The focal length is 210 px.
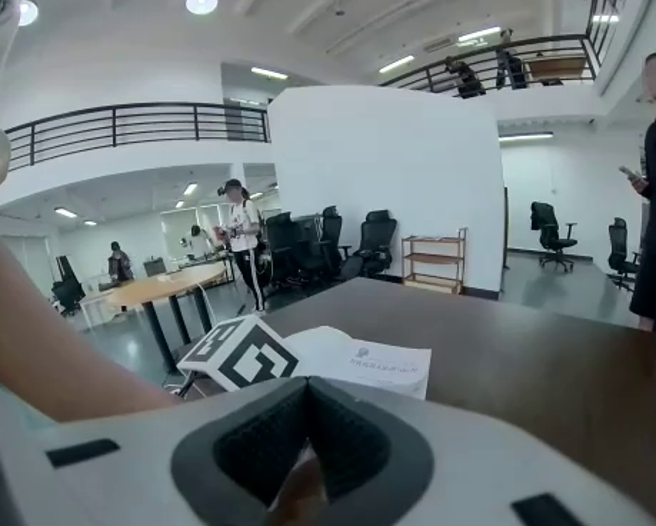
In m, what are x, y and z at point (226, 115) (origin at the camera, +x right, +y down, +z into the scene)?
(-2.044, -3.128, 3.731)

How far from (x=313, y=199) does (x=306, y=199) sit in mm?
193

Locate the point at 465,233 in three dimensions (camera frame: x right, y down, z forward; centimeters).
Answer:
(156.6, -34.3, 226.6)

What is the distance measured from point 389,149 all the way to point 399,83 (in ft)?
9.182

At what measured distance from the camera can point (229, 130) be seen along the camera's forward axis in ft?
12.558

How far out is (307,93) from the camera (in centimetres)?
337.4

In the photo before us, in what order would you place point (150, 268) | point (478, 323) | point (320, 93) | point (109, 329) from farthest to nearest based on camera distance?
point (150, 268) → point (320, 93) → point (109, 329) → point (478, 323)

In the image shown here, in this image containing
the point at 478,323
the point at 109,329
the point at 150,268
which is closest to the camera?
the point at 478,323

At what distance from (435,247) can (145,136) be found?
195.61 inches

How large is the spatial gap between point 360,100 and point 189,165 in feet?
10.045

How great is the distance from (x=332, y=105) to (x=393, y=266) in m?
2.754

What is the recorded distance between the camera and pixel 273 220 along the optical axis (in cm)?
292.2

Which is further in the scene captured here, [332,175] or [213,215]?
[213,215]

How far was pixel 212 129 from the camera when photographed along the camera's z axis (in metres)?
3.639

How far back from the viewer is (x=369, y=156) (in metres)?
2.925

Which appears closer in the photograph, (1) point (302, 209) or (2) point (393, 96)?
(2) point (393, 96)

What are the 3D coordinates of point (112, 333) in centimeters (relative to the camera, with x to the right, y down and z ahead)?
(-315.0, 101.6, 217.6)

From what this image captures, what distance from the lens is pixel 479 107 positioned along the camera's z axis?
1.866m

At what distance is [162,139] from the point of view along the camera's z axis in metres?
2.969

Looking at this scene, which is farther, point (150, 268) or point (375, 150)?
point (150, 268)

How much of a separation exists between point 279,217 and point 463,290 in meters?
2.515

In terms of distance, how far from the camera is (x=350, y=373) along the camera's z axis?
39.0 cm

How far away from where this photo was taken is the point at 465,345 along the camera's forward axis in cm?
43.7
